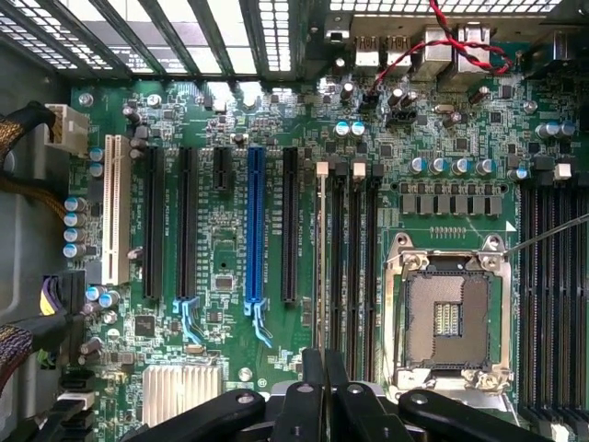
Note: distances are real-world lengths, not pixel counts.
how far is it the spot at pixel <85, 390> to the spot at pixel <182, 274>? 9.3 centimetres
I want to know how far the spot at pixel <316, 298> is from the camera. 21.9 centimetres
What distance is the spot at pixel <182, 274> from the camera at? 21.3 centimetres
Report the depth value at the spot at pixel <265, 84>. 22.2 centimetres
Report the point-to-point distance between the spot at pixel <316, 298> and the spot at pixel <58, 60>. 19.8 centimetres
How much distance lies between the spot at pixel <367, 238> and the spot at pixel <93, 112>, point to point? 18.4 centimetres
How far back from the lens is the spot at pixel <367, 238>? 21.8 centimetres
